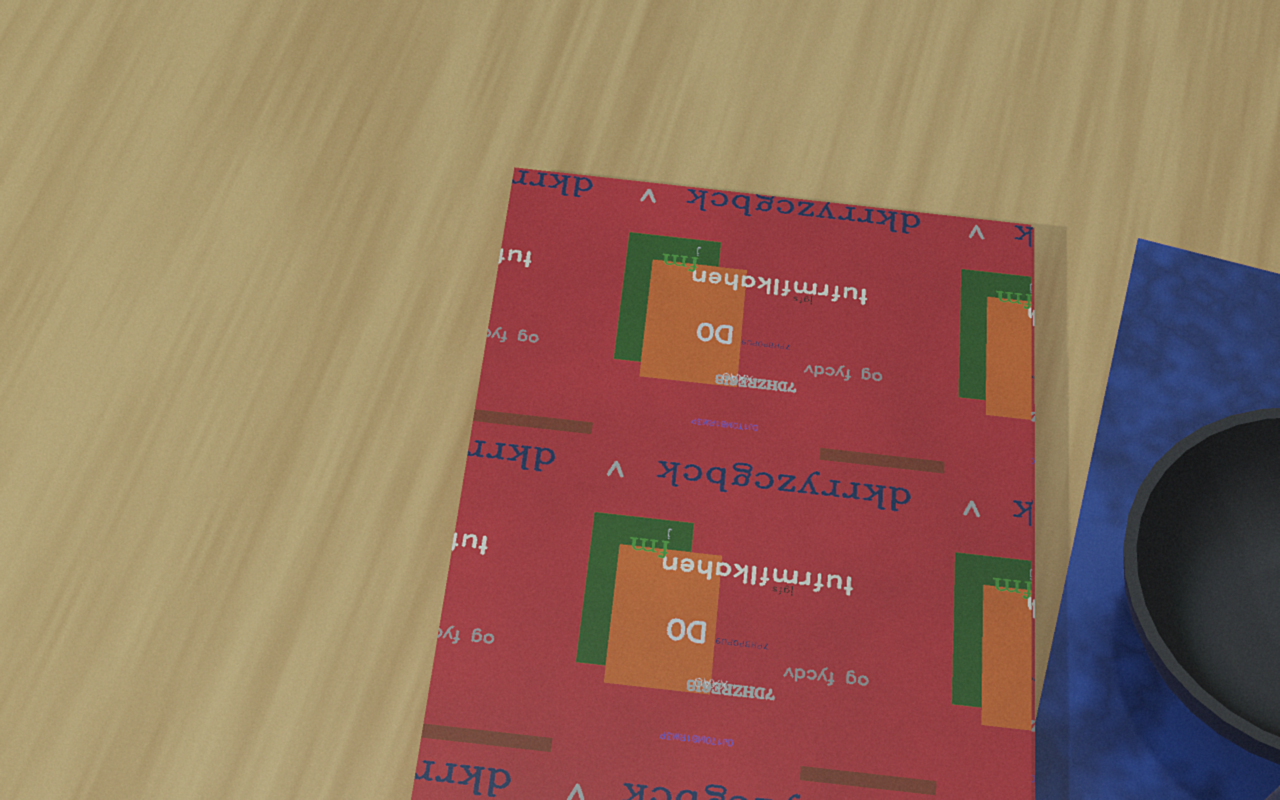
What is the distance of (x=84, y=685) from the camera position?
562 mm

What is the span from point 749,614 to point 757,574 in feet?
0.037

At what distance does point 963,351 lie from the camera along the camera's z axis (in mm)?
621

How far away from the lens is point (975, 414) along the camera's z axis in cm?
60.9

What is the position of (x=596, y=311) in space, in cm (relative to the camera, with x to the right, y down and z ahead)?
(-1.1, -2.3, 62.1)

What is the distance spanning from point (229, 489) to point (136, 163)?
0.359 ft

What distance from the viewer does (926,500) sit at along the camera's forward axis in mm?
594

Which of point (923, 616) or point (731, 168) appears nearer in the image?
point (923, 616)

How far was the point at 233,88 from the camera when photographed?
670mm

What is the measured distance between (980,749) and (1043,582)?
0.185ft

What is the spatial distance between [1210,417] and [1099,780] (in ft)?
0.368

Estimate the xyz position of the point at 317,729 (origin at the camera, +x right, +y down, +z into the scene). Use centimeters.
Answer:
(-7.5, 7.6, 55.9)

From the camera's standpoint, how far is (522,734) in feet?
1.806

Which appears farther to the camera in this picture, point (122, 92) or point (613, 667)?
point (122, 92)

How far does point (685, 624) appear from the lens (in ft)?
1.868

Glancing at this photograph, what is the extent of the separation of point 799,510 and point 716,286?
0.071m

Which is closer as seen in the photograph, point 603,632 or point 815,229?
point 603,632

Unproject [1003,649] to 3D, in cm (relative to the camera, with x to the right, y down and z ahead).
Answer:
(8.6, 5.9, 57.1)

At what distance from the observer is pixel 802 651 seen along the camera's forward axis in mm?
567

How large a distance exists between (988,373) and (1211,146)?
11.5 cm

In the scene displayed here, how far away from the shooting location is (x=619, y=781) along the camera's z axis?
1.788 feet
